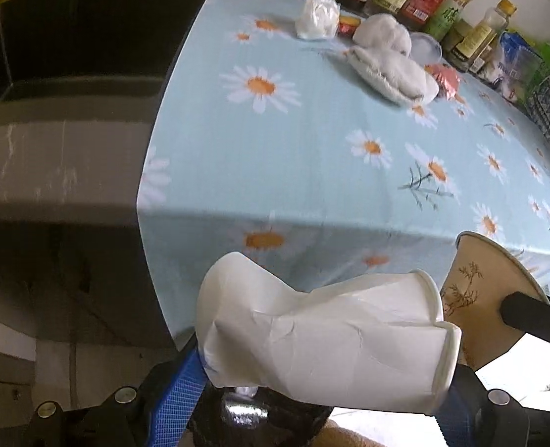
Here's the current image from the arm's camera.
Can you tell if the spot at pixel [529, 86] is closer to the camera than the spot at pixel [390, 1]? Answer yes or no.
no
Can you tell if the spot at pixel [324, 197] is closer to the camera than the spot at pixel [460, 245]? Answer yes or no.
no
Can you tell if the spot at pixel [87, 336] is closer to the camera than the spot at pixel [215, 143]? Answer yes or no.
no
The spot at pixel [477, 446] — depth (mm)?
about 46 mm
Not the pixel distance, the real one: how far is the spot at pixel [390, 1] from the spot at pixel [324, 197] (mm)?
about 463 mm
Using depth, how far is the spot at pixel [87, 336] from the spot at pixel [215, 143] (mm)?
about 914 mm
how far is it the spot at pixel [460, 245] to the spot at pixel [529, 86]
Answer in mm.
about 778 mm
